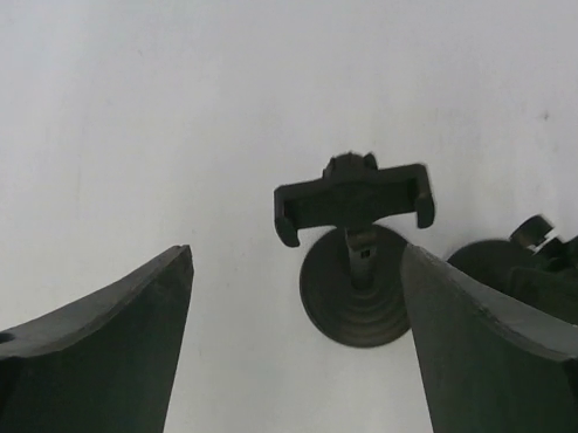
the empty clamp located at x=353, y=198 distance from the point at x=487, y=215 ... 244 millimetres
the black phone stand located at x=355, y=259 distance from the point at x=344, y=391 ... 145 millimetres
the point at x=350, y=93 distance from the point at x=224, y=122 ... 141 millimetres
